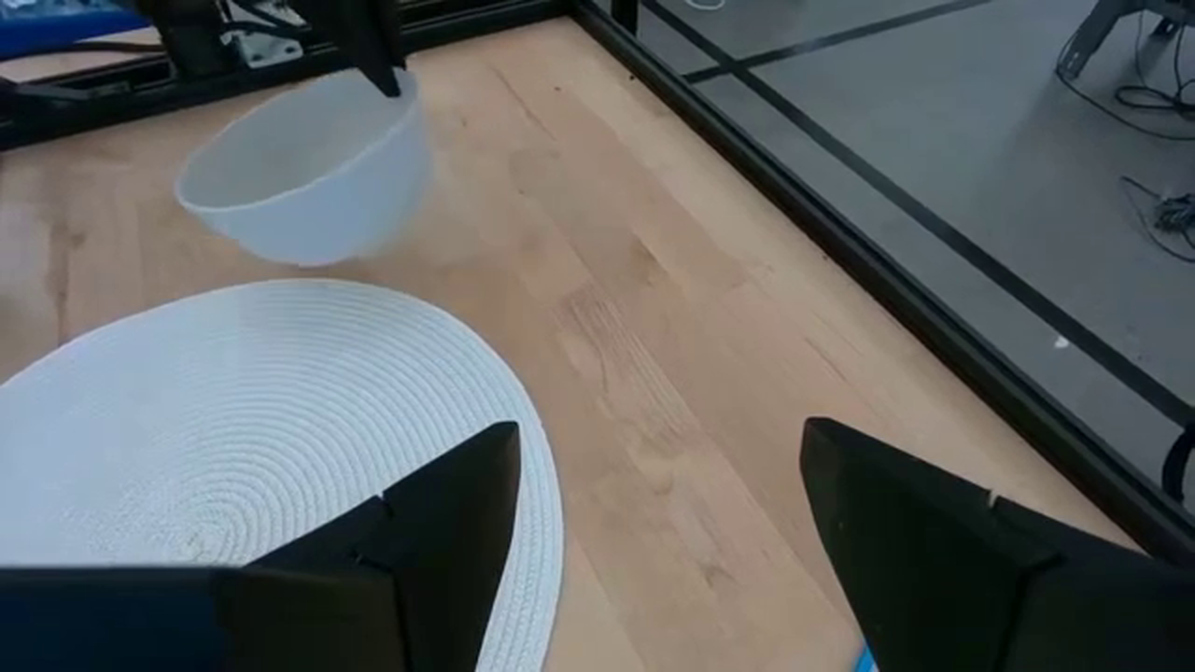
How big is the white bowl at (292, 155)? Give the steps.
Real size ≈ 13.0 cm
Edge pixels: (205, 221), (427, 132)
Apparent size = sqrt((427 - 205)^2 + (221 - 132)^2) = 239 px
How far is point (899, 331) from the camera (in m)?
0.38
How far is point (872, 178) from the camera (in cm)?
180.5
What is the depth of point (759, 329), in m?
0.39
